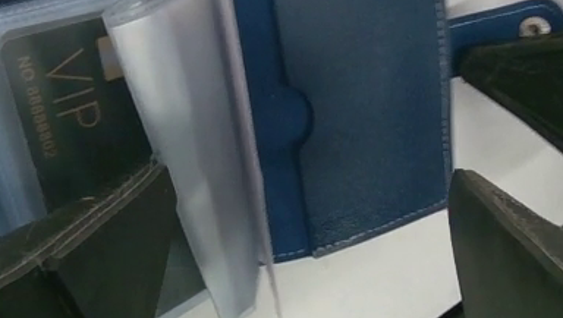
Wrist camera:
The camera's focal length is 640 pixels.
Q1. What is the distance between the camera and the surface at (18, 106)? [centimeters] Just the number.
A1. 14.2

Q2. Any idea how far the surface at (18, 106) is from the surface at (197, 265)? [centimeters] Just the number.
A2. 6.3

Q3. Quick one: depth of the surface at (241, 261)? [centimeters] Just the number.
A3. 18.6

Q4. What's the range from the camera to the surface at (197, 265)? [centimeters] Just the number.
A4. 17.5

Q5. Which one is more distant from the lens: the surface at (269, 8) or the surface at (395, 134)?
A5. surface at (395, 134)

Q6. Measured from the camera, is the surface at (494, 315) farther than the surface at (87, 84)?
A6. no

